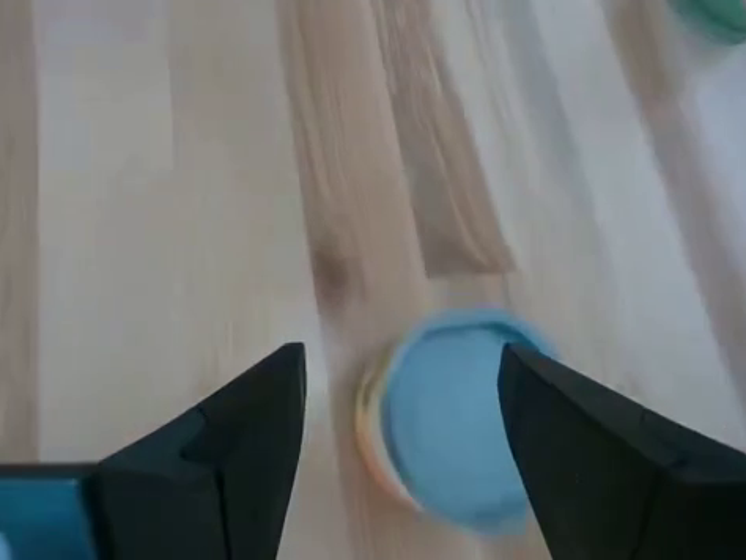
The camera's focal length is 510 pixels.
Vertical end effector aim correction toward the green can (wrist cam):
up
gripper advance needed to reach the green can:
21.6 cm
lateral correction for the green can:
right
